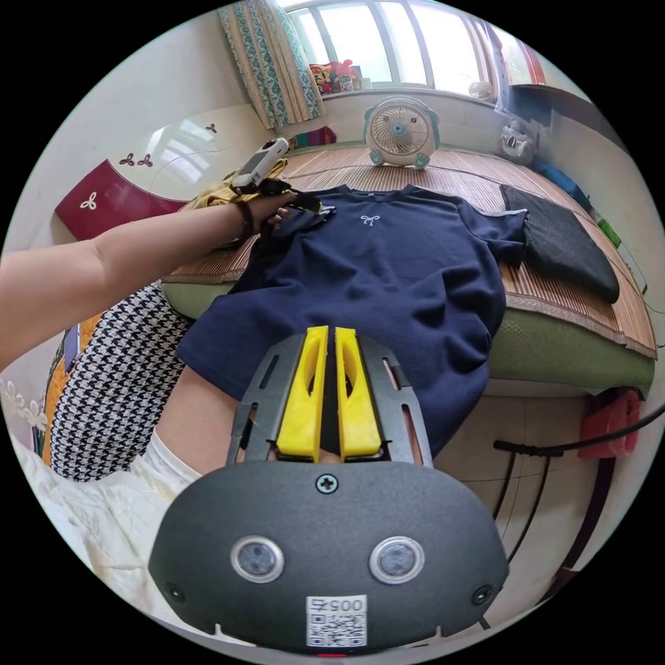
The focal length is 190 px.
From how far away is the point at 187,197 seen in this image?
2.418 feet

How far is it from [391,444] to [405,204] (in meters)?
0.545

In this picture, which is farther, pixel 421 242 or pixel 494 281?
pixel 421 242

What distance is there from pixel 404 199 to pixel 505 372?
0.479 metres

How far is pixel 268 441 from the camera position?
0.061m

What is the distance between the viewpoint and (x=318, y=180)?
628 mm

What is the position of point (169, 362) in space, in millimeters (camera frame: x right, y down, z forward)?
(-531, 84, 488)

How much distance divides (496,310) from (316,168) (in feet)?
3.393

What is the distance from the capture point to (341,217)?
0.419m

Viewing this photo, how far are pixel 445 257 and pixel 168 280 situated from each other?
78.5cm

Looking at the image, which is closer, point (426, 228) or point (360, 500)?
point (360, 500)

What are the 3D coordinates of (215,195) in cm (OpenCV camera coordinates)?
(-27.6, -32.8, 33.1)

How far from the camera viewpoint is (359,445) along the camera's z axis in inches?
2.41

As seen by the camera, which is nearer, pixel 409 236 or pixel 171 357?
pixel 409 236

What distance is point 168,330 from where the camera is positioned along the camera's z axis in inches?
18.60

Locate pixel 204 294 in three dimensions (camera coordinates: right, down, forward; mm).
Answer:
(-348, -112, 445)

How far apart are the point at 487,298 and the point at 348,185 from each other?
0.572 metres

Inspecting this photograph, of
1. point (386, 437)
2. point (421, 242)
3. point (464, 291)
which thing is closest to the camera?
point (386, 437)

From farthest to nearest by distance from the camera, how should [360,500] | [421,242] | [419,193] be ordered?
[419,193] > [421,242] > [360,500]

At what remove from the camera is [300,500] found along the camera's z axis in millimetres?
41

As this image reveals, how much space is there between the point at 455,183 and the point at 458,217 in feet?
1.023

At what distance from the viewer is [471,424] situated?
1.959ft

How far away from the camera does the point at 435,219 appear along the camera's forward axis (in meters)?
0.368
